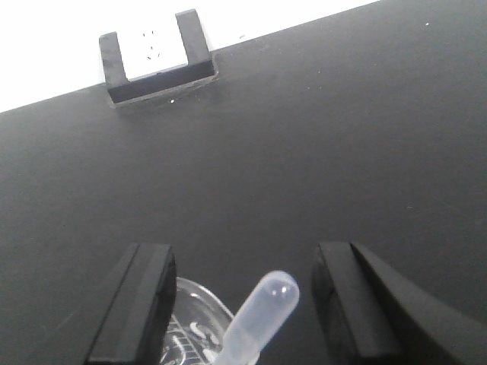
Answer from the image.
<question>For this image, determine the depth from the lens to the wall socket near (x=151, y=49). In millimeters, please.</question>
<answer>About 519 mm from the camera.</answer>
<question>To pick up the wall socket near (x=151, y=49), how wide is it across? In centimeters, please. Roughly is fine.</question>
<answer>Probably around 9 cm.</answer>
